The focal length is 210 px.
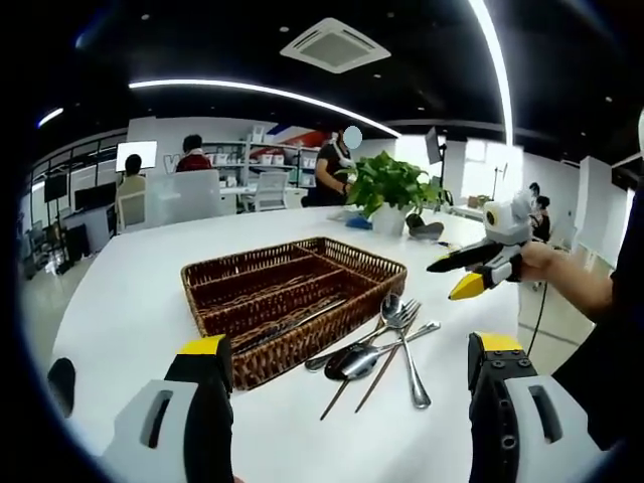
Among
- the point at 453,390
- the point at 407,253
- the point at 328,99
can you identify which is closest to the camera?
the point at 453,390

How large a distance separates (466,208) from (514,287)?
3.319m

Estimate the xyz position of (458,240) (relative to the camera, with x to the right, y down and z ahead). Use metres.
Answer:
(0.517, -0.028, 0.837)

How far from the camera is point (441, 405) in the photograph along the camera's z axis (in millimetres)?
164

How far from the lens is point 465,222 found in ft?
4.496

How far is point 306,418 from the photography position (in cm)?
15.2

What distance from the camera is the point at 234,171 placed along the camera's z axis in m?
3.514

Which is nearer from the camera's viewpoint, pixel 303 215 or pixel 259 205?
pixel 303 215

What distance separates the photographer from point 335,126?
173.57 inches

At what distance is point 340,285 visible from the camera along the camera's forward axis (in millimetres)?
374

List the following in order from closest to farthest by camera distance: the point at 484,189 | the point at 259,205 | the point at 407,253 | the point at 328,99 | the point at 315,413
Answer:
the point at 315,413 → the point at 407,253 → the point at 259,205 → the point at 328,99 → the point at 484,189

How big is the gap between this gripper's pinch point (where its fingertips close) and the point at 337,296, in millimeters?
241

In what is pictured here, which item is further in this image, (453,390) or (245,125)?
(245,125)

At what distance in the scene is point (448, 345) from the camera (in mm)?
257

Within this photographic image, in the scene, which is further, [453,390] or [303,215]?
[303,215]

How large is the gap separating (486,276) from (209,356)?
0.837 feet

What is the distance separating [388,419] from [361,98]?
422.3 cm

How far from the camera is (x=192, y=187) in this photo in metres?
0.860

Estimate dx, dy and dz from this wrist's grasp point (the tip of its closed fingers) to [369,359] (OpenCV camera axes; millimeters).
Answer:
(37, 84, 103)

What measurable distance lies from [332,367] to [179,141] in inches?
179.16

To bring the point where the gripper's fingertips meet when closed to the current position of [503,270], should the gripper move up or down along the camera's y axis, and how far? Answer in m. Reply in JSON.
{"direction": "up", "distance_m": 0.023}

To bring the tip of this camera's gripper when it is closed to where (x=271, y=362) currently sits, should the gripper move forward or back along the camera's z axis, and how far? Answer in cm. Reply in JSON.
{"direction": "forward", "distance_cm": 6.2}

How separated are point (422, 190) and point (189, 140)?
2.100m

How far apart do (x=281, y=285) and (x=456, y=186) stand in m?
4.866

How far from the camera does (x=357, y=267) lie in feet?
1.548

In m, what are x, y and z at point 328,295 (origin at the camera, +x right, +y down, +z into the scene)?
(-0.021, 0.082, 0.357)

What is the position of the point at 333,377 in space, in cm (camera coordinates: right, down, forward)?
(-0.8, 14.5, 20.5)
